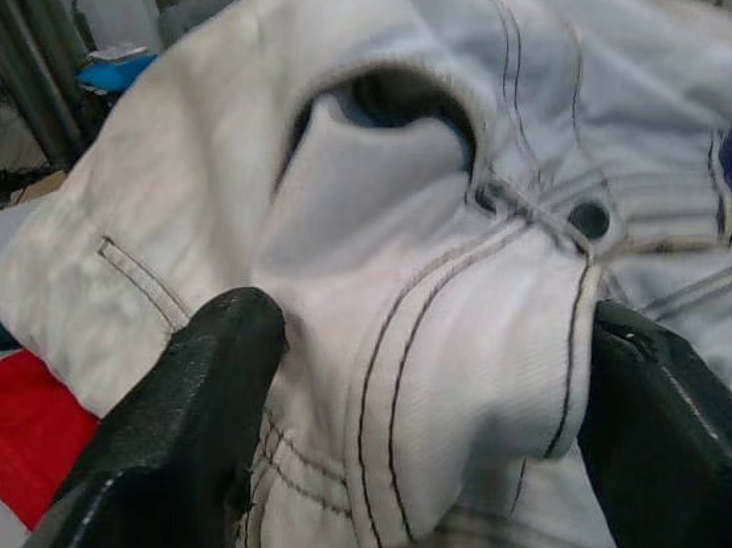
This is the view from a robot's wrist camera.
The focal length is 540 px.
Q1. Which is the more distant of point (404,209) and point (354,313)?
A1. point (404,209)

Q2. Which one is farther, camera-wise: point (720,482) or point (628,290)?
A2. point (628,290)

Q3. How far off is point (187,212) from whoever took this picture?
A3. 14.9cm

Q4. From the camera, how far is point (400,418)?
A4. 7.6cm

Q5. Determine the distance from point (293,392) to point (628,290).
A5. 8.6cm

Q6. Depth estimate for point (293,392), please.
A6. 10.3cm

